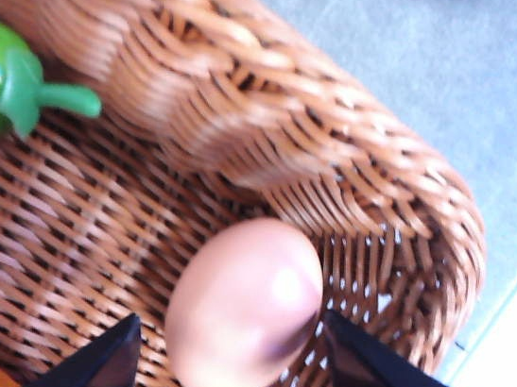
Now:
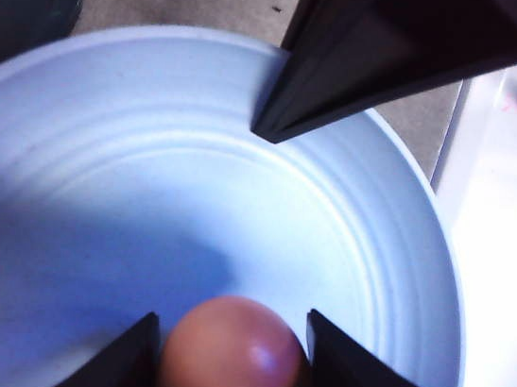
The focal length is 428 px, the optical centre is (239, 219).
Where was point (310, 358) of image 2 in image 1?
on the gripper
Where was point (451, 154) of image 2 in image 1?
out of view
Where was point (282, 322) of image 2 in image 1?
moved
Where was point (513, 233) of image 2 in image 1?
out of view
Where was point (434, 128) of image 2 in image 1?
out of view
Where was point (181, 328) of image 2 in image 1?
moved
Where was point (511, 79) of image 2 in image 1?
out of view
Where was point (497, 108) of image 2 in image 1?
out of view
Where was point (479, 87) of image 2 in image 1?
out of view
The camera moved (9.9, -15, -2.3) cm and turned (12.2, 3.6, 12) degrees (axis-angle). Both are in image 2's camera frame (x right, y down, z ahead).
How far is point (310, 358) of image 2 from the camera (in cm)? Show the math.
Match in image 1: it moves with the camera, so can't triangulate
Estimated depth ≈ 11.5 cm
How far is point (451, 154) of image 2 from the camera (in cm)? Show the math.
Match in image 1: out of view, so can't triangulate
Estimated depth ≈ 26.9 cm
